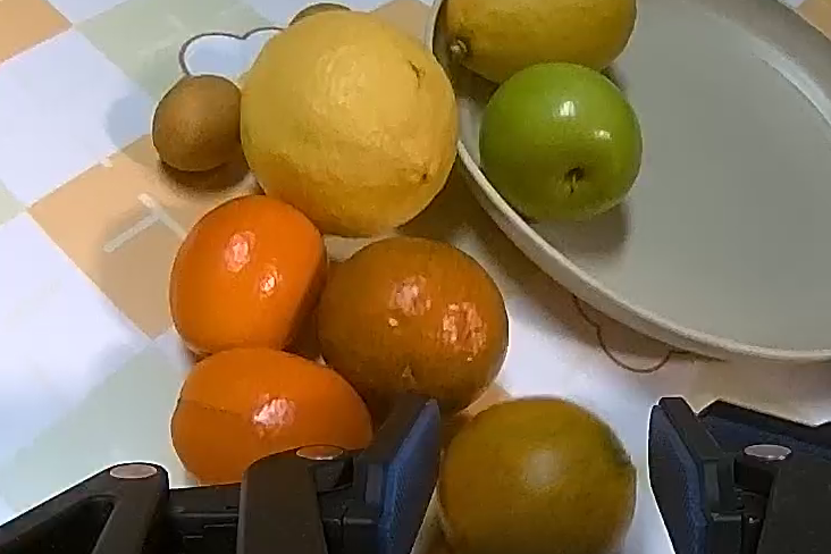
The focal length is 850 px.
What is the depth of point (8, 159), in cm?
20.8
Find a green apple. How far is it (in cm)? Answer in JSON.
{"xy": [561, 141], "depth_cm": 22.8}
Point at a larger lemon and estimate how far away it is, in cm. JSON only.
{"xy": [351, 124], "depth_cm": 19.3}
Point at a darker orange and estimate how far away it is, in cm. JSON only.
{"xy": [410, 322], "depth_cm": 18.3}
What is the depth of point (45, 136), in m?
0.217
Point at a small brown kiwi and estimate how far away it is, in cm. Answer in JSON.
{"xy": [198, 124], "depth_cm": 21.4}
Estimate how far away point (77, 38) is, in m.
0.243
